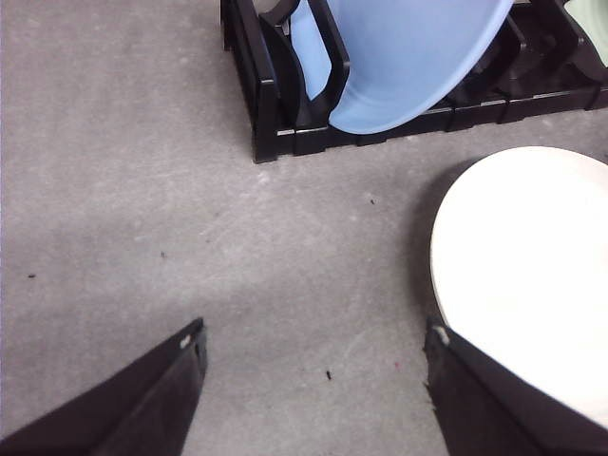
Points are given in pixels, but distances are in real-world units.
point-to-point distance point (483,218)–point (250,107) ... 190 mm
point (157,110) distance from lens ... 318 mm
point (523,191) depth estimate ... 332 mm
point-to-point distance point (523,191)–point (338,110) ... 156 mm
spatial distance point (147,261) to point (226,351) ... 75 mm
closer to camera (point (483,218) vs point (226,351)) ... point (226,351)
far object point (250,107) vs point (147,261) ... point (250,107)
